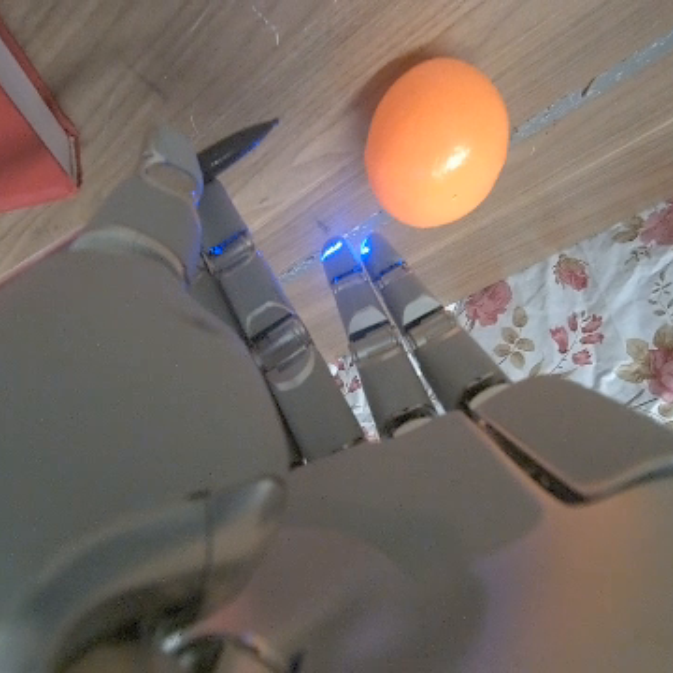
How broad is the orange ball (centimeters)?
~6.9 centimeters

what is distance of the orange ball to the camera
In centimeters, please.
~20.2 centimeters

